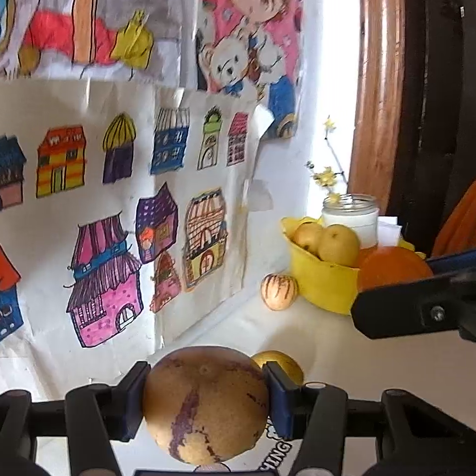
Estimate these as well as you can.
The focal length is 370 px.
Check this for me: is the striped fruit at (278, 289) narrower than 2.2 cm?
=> No.
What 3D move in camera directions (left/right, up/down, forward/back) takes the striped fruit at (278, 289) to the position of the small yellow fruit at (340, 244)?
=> Right by 6.3 cm, up by 5.6 cm and back by 7.7 cm.
